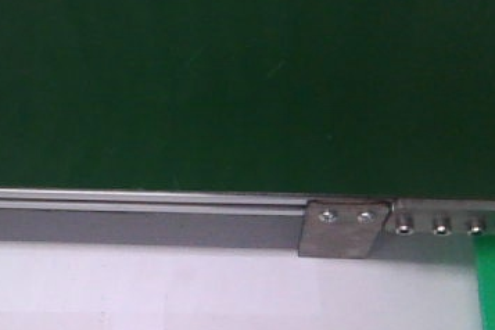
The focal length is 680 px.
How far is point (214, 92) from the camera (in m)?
0.306
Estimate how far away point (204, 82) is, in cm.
30.8
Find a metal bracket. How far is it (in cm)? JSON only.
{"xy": [339, 228], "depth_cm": 30.7}
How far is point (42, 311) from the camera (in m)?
0.347
